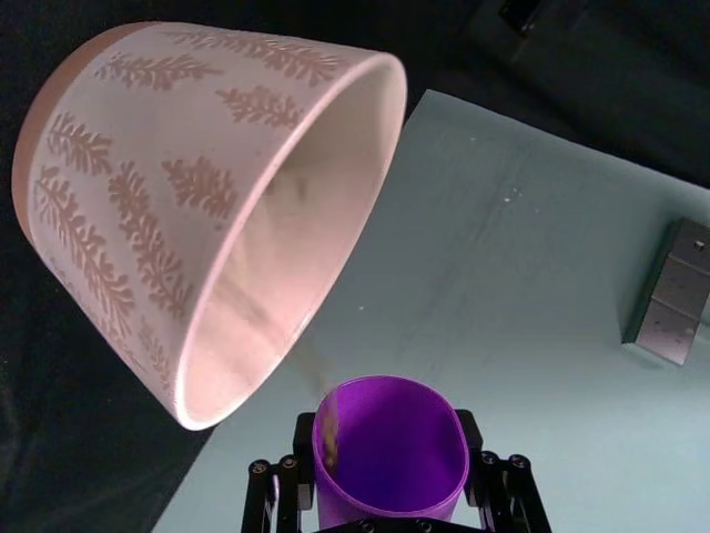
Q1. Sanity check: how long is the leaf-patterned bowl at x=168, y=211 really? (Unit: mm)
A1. 135 millimetres

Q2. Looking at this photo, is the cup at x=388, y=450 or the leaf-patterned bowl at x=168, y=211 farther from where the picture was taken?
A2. The cup

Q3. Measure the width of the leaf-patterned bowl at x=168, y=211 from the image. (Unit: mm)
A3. 93 millimetres

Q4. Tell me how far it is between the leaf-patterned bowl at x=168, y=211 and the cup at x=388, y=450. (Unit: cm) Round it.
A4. 12 centimetres

